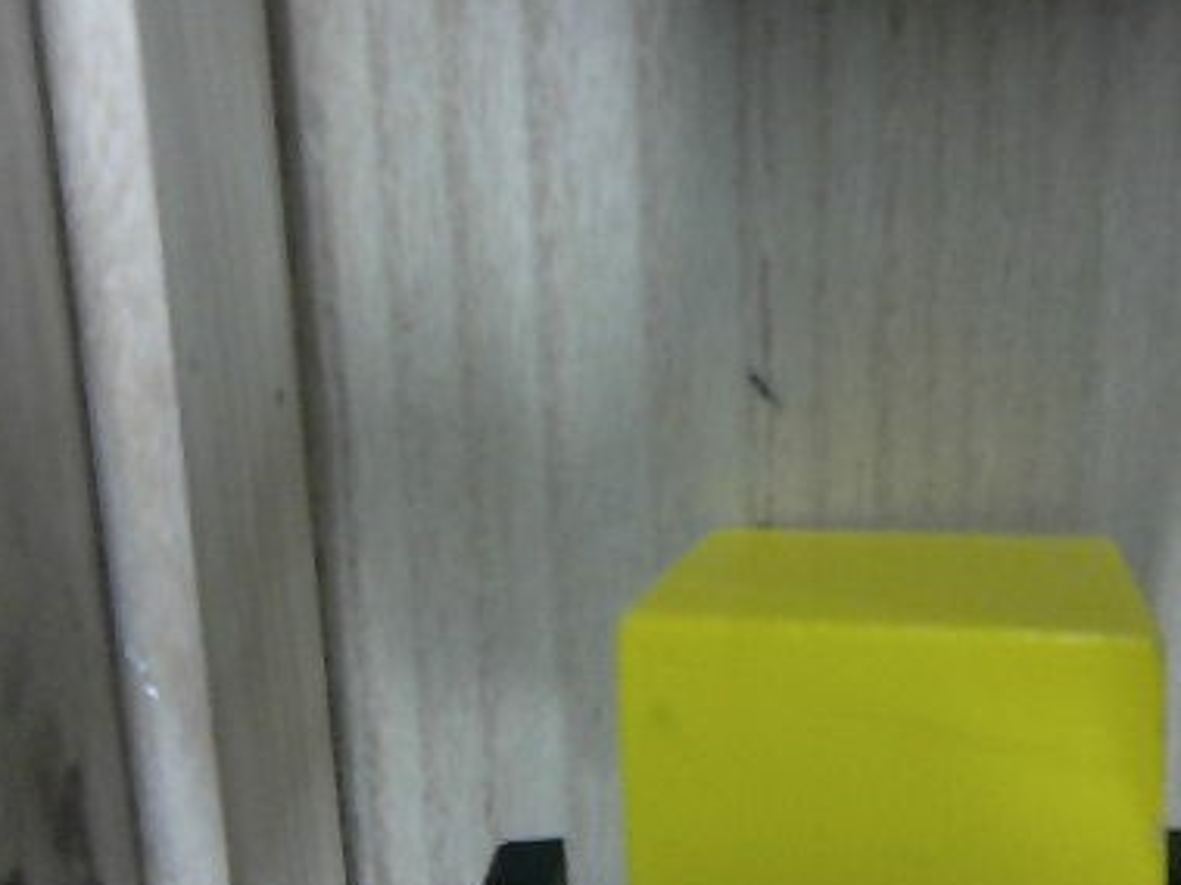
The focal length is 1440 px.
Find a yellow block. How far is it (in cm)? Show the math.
Pixel: (895, 733)
Edge pixels: (631, 832), (1160, 832)
Size in pixels = 1160 - 631 = 529 px
Real size ≈ 5.1 cm
Distance from the camera = focal length × real size / size in pixels = 1440 × 5.1 / 529 = 13.9 cm
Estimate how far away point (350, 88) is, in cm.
16.4
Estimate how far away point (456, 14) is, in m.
0.163
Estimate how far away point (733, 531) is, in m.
0.176
